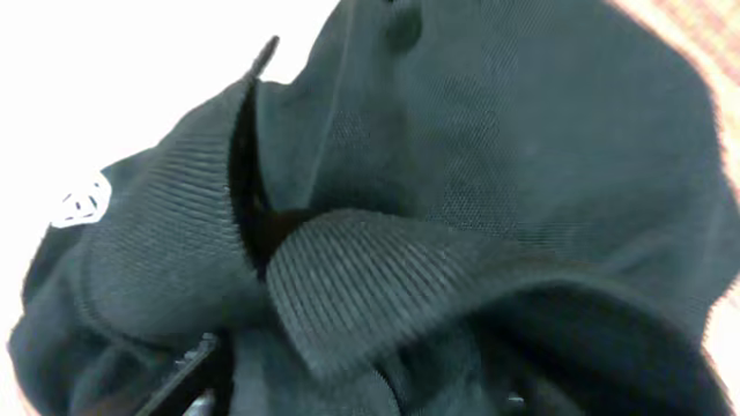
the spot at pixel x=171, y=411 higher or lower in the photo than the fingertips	lower
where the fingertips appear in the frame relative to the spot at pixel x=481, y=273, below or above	below
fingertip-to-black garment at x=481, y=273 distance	39 millimeters
